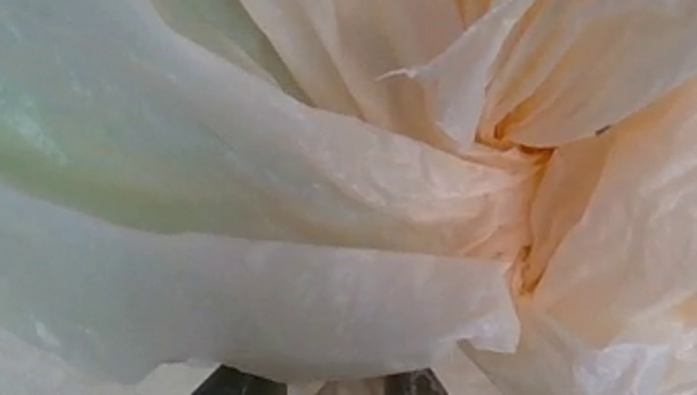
**Question:** Depth estimate for the surface at <64, 214>, please. Round it.
**Answer:** 13 centimeters

**Question:** What's the z-distance of the surface at <310, 157> from the camera? Round it.
**Answer:** 12 centimeters

**Question:** Please give distance of the surface at <310, 157> from the surface at <367, 64>. Round it.
**Answer:** 2 centimeters

**Question:** Determine the distance from the surface at <645, 78> to the surface at <64, 214>. Round it.
**Answer:** 8 centimeters

**Question:** Roughly how far is the surface at <638, 324> from the surface at <431, 145> in the actual scene? Round it.
**Answer:** 4 centimeters

